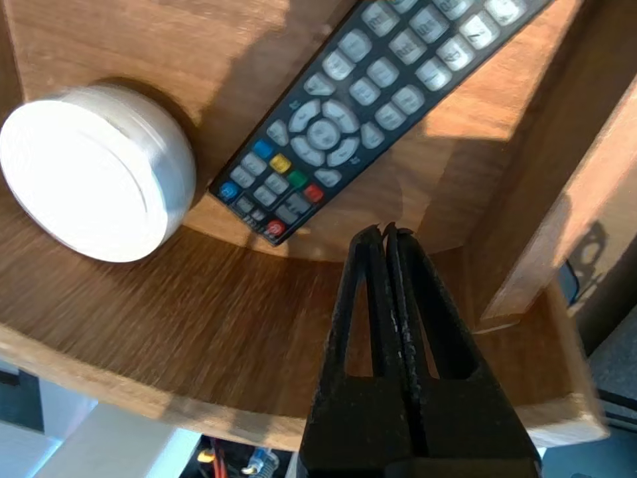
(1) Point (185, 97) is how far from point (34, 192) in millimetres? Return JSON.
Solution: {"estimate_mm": 81}
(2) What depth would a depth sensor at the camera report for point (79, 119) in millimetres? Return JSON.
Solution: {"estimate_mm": 173}
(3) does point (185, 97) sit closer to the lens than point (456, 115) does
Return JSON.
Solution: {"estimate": false}
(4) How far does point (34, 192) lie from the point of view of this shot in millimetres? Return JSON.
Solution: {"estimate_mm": 196}
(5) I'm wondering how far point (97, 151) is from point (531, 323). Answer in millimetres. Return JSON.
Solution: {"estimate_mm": 185}
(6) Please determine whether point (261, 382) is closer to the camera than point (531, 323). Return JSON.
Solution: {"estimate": false}
